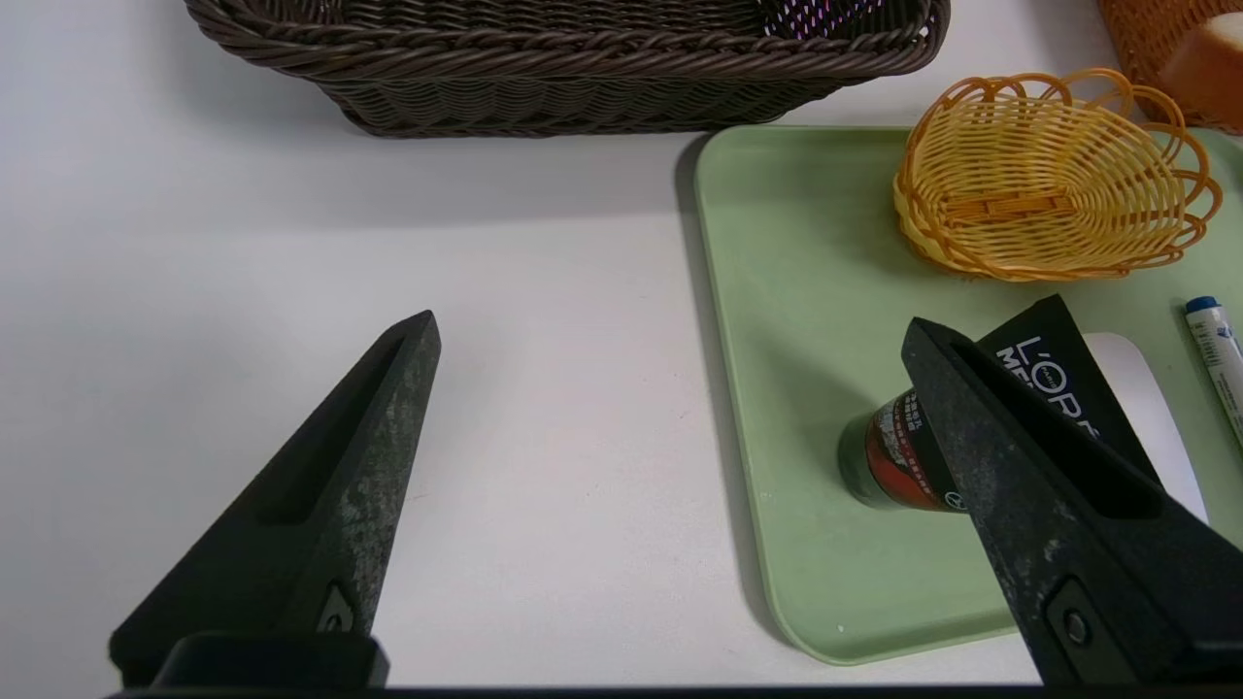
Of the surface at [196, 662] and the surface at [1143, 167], the surface at [196, 662] is higher.
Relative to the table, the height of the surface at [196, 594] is 0.209 m.
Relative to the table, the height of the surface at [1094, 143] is 0.033 m.
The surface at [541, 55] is 0.098 m above the table.
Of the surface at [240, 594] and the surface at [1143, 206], the surface at [1143, 206] is lower.
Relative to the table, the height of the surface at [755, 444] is 0.000 m.
